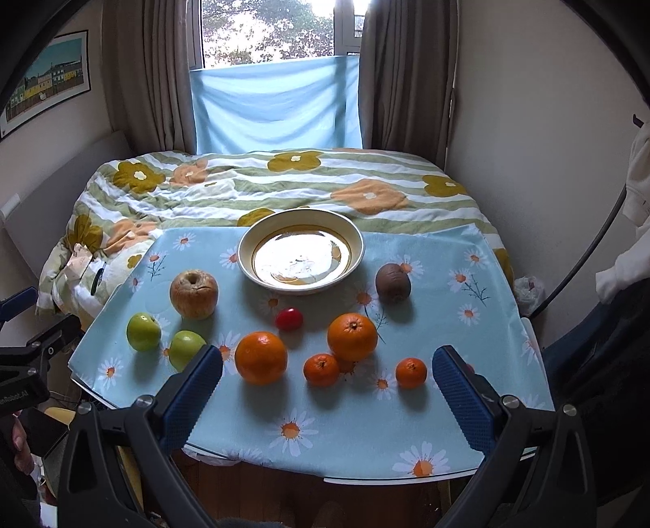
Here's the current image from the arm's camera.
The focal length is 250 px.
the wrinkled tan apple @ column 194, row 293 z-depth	0.287 m.
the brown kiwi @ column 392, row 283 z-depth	0.328 m.
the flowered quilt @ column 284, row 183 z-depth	0.985 m.
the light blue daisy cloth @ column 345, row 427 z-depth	0.232 m.
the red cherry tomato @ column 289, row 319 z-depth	0.303 m.
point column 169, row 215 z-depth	0.892 m.
